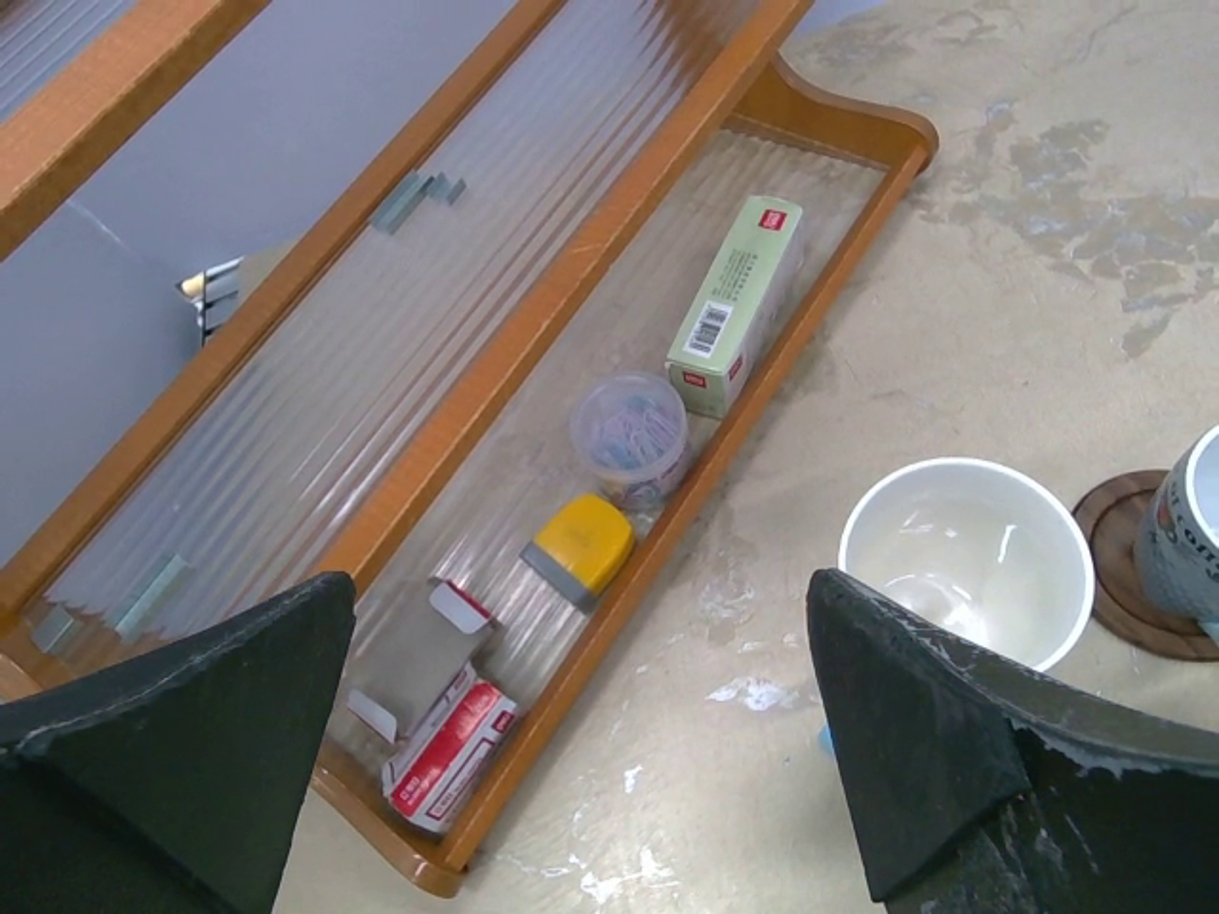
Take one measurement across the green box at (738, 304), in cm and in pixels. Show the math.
True span ≈ 4.5 cm
Edges: (701, 286), (773, 322)
Span in pixels = sqrt((773 - 701)^2 + (322 - 286)^2) = 80 px
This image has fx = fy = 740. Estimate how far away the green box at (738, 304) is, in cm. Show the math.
Depth = focal length * true span / span in pixels = 740 * 4.5 / 80 = 41.6 cm
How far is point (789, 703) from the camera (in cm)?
35.2
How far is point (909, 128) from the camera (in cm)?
43.6
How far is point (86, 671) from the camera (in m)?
0.269
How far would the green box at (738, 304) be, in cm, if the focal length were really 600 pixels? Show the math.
Depth = focal length * true span / span in pixels = 600 * 4.5 / 80 = 33.8 cm
